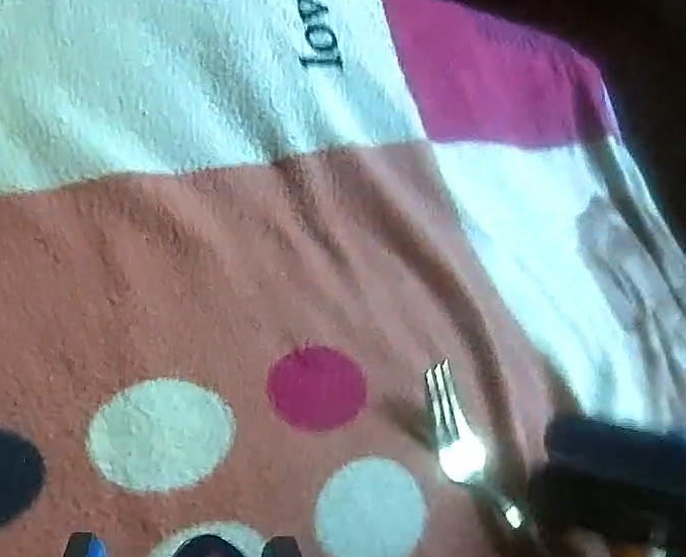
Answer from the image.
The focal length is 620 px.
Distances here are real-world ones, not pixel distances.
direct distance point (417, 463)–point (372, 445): 0.7 in
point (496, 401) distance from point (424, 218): 3.3 in
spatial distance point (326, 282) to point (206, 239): 1.7 in
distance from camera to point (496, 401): 8.7 in
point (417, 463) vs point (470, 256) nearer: Point (417, 463)
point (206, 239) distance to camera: 7.9 in
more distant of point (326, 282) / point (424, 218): Point (424, 218)
